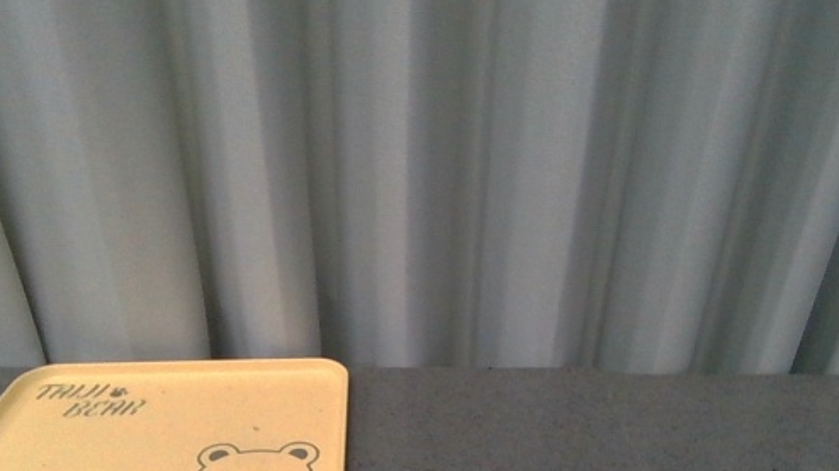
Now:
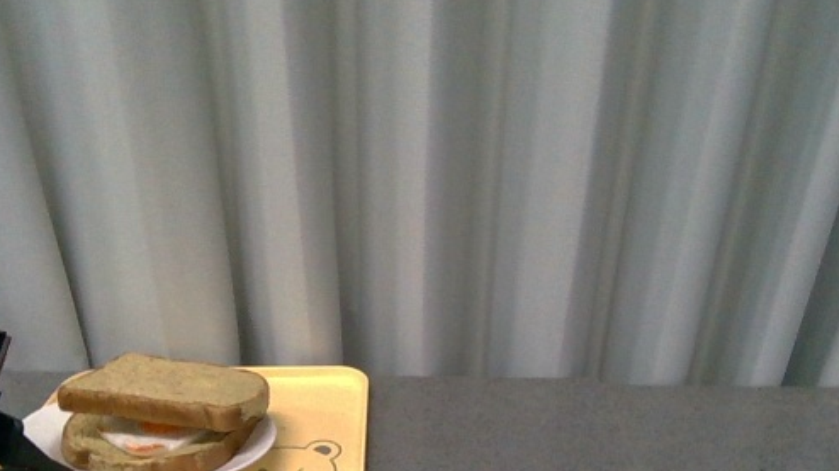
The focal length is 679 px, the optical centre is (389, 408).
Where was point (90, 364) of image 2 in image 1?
[46, 358]
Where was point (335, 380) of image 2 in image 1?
[312, 373]
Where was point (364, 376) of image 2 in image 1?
[343, 369]
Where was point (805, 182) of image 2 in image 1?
[821, 155]
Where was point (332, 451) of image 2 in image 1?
[308, 454]
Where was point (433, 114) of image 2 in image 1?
[415, 82]
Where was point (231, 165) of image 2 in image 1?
[193, 140]
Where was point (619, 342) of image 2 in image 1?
[617, 329]
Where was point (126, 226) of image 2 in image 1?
[78, 210]
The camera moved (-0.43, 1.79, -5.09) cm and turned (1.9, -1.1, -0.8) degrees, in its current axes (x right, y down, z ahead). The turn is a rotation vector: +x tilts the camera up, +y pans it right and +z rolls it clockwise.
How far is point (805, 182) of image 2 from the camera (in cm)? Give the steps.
Same point in image 1: (821, 155)
Lens distortion: small
Corrected for the turn = (821, 155) rotated by (-1.9, 1.1, 0.8) degrees = (838, 183)
Shift in x = 838 − 805 = 33 px
Pixels from centre = 838 − 389 = 449 px
Depth = (focal length × move right − pixels from centre × move ahead) / shift = (679 × (-0.43) − 449 × (-5.09)) / 33 = (-291.97 − (-2285.41)) / 33 = 1993.44 / 33 = 60.4 cm
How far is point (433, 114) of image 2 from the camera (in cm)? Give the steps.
Same point in image 1: (415, 82)
Lens distortion: small
Corrected for the turn = (415, 82) rotated by (-1.9, 1.1, 0.8) degrees = (432, 109)
Shift in y = 109 − 114 = -5 px, too small to triangulate
Depth by eye ≈ 60.7 cm
